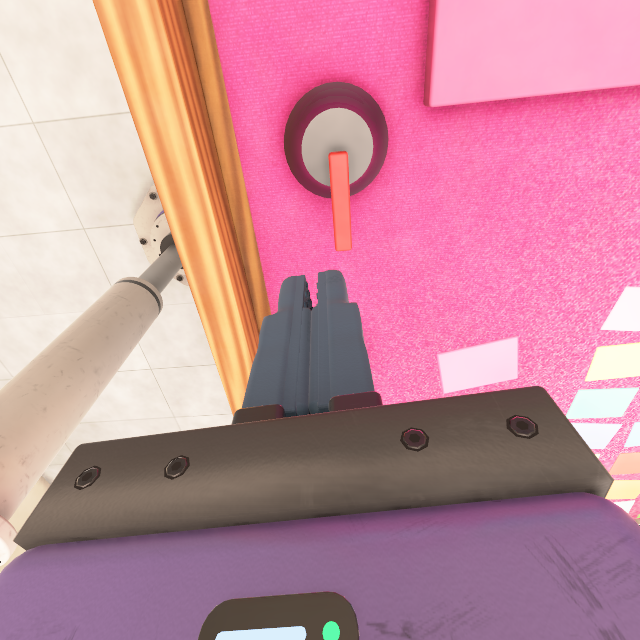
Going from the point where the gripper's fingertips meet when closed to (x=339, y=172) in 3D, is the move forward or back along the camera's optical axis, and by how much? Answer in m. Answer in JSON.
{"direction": "forward", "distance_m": 0.167}

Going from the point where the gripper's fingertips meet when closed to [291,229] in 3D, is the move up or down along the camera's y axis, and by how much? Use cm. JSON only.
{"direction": "up", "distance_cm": 10.1}

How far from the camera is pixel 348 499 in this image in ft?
0.173

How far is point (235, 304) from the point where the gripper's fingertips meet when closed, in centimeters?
27.6

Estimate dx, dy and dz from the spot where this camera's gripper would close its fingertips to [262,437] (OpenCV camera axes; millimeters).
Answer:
(-10, 31, -88)

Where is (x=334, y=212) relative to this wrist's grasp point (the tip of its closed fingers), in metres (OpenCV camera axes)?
(0.015, -0.098, 0.188)

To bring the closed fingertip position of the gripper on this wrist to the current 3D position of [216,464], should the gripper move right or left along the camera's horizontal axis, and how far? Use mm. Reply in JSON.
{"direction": "left", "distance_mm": 18}

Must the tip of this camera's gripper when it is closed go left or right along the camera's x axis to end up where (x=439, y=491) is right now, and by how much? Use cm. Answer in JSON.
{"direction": "right", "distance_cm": 1.9}

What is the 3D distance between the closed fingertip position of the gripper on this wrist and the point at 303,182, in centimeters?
26.2

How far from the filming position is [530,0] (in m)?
0.286

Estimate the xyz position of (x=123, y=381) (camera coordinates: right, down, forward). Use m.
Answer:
(-0.901, 0.282, 1.581)

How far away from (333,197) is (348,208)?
1.8cm

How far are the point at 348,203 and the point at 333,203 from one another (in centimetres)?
1.5

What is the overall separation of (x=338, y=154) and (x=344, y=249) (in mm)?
91

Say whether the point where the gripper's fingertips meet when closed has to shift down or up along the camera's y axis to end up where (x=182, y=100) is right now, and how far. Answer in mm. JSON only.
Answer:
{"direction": "up", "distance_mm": 181}

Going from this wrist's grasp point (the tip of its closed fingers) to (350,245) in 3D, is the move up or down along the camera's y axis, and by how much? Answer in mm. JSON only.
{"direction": "up", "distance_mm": 69}

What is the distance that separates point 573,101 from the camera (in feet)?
1.132

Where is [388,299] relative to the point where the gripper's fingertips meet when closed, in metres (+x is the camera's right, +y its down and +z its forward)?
(0.095, -0.019, 0.318)

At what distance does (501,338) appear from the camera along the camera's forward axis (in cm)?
50.7

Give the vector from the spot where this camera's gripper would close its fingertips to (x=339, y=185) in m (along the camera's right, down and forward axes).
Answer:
(0.020, -0.119, 0.173)
